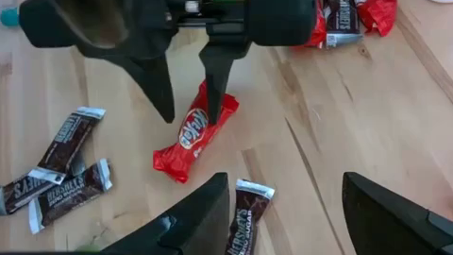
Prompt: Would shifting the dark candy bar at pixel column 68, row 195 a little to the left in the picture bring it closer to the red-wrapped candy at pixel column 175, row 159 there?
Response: no

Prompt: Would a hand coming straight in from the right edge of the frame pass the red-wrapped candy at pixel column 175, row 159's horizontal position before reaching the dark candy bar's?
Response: yes

